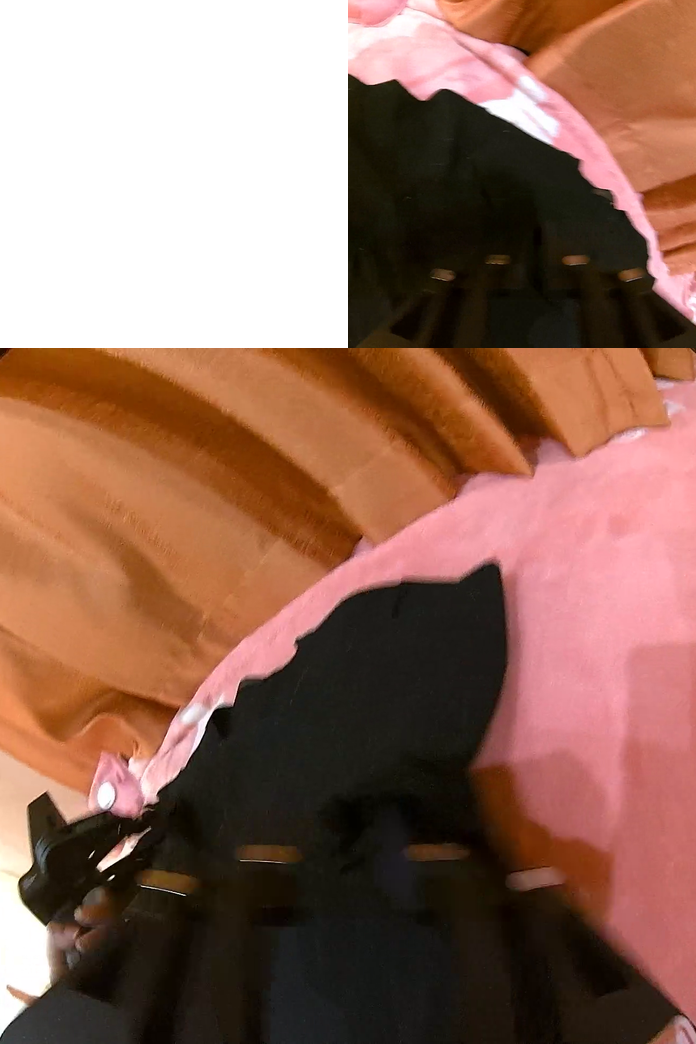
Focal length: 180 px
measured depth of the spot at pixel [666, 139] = 7.9 inches.
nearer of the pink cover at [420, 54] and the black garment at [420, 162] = The black garment.
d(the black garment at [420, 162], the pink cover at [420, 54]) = 5.1 inches.
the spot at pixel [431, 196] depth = 4.2 inches.
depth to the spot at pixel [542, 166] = 6.9 inches.
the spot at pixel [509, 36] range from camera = 7.5 inches.
